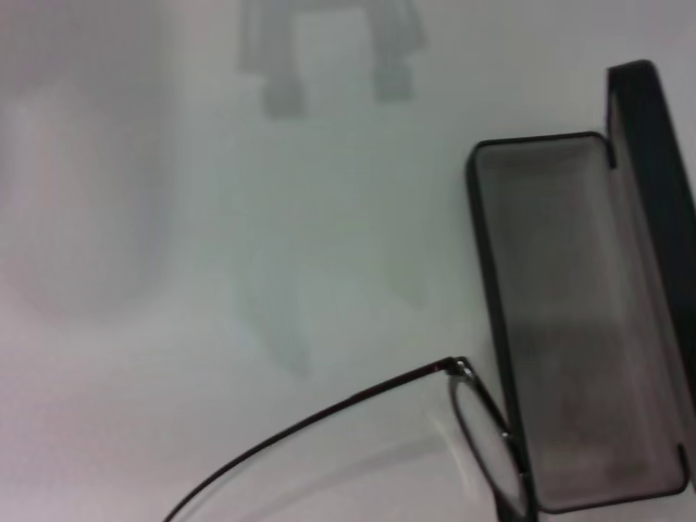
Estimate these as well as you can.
From where this photo was taken, how far away is the spot at (514, 255)? Tell me briefly. Approximately 12.4 inches.
Give me the range from the camera to the spot at (8, 313). Tell me briefly. The camera is 11.3 inches from the spot at (8, 313).
Which is nearer in depth, the spot at (34, 468) or the spot at (499, 72)? Tell me briefly. Pretty sure it's the spot at (34, 468).
distance from camera to the spot at (102, 493)? Tell me briefly. About 10.8 inches from the camera.
